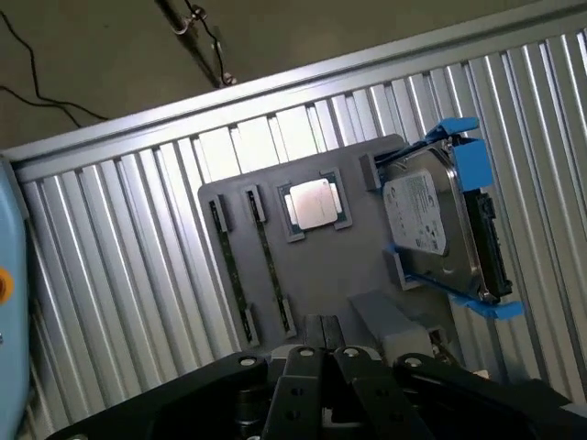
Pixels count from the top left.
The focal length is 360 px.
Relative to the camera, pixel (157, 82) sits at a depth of 124.9 centimetres.
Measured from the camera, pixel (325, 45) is 122.4 centimetres away.
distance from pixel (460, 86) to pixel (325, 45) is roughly 98.5 centimetres
